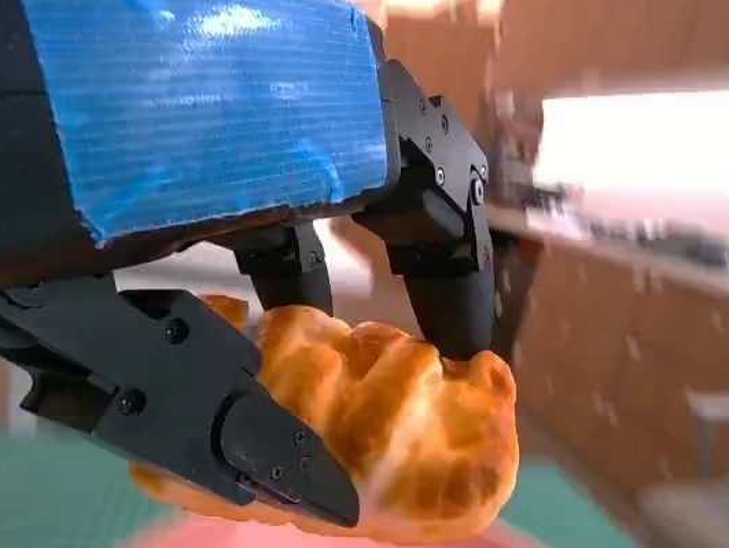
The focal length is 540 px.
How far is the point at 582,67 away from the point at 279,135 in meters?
2.924

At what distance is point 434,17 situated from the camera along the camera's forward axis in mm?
3468

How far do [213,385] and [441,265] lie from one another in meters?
0.089

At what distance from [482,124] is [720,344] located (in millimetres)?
2124

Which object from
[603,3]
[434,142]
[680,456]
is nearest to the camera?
[434,142]

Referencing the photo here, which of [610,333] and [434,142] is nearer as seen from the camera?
[434,142]

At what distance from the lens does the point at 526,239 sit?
2.789 metres

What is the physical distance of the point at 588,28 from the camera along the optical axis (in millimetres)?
2593

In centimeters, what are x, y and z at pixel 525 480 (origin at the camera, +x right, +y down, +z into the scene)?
(14.8, 19.0, 48.4)

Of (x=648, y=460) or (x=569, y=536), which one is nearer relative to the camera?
(x=569, y=536)

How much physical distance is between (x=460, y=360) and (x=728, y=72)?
2295mm

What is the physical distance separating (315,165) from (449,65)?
368.2cm

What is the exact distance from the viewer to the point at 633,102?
2.481m

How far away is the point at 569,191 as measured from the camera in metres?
2.864

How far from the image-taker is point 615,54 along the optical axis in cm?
241.1

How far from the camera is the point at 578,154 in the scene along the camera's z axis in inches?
111.20

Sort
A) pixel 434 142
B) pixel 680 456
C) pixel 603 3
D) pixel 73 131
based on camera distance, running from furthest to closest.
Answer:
pixel 603 3 > pixel 680 456 > pixel 434 142 > pixel 73 131

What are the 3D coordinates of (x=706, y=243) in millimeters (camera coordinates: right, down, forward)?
(1374, -122, 2094)

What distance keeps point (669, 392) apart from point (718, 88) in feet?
3.727

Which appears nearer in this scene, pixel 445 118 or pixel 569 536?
pixel 445 118

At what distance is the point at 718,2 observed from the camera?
77.14 inches

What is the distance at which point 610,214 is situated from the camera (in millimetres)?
2580

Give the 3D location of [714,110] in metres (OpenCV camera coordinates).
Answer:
(1.399, -0.654, 2.090)
